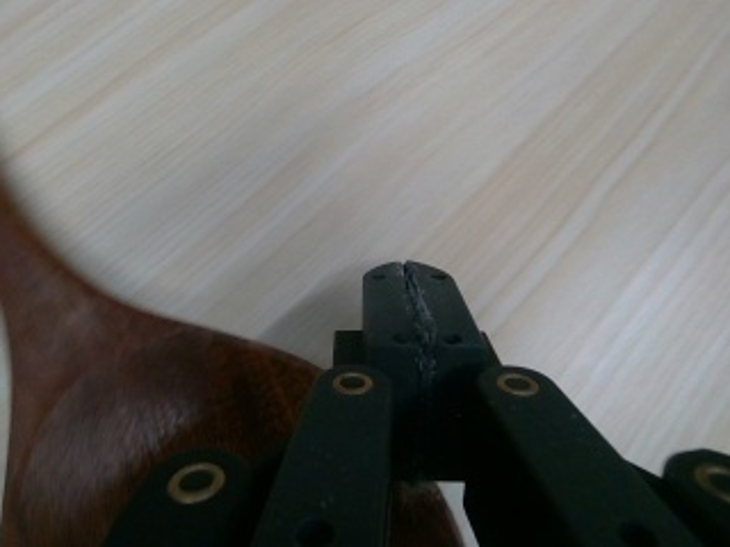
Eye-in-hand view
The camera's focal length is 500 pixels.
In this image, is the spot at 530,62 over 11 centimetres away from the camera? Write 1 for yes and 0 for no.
1
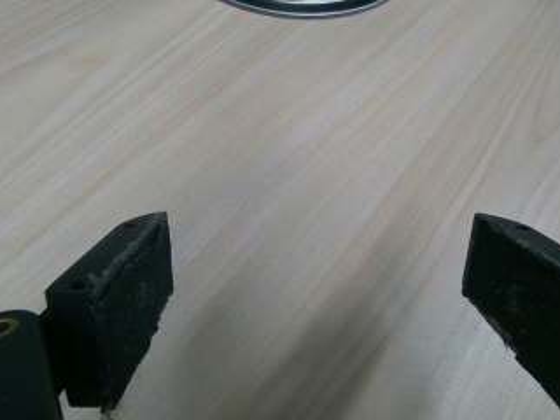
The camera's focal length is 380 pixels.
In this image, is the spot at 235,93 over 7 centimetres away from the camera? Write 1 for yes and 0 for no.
1
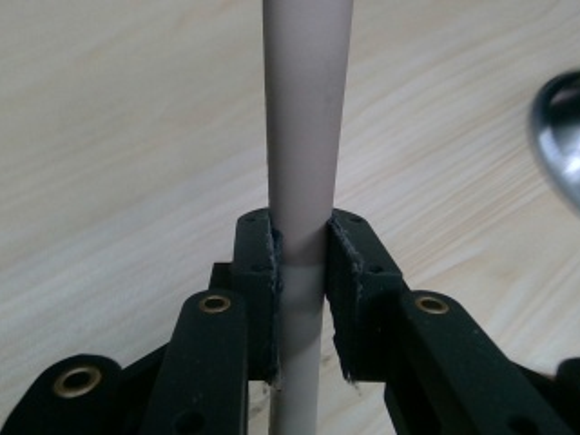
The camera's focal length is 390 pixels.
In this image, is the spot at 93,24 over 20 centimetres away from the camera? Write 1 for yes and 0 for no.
1
